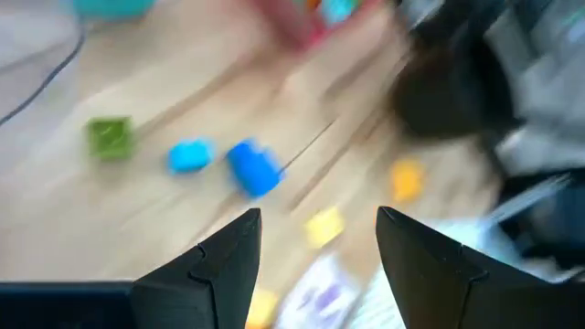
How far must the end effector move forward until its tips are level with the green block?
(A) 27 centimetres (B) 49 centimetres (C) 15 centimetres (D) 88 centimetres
(C) 15 centimetres
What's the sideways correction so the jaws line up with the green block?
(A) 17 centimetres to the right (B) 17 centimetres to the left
(B) 17 centimetres to the left
